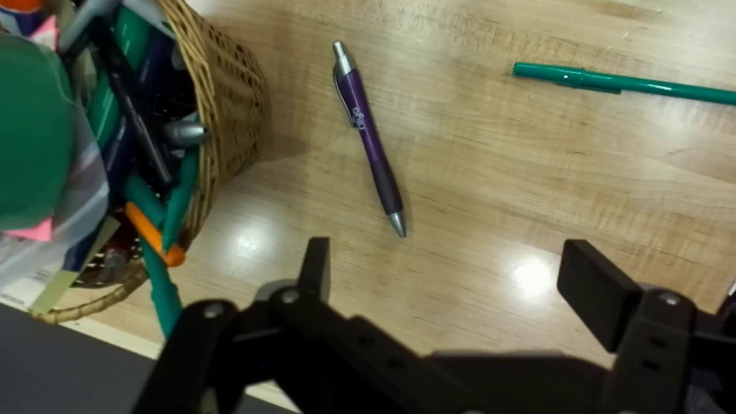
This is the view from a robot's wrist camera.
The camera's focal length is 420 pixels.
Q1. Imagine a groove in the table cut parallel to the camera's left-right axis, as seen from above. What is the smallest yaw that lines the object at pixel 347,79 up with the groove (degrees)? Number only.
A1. 70

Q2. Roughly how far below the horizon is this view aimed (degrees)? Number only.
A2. 72

